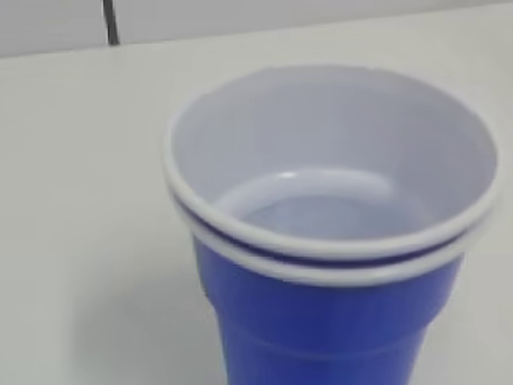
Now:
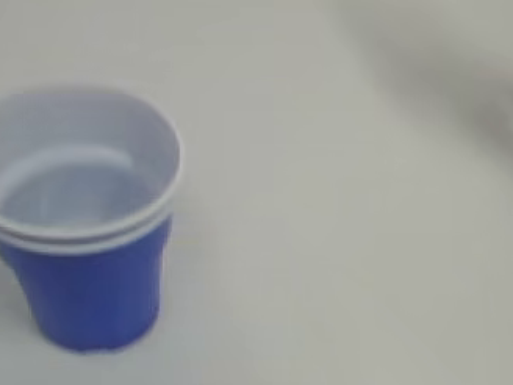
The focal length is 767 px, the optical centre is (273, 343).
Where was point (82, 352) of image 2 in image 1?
out of view
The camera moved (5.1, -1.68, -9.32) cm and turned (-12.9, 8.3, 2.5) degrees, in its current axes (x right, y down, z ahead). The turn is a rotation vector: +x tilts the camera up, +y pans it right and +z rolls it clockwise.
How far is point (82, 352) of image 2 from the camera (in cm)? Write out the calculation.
In image 1: out of view, so can't triangulate
Estimated depth ≈ 30.3 cm
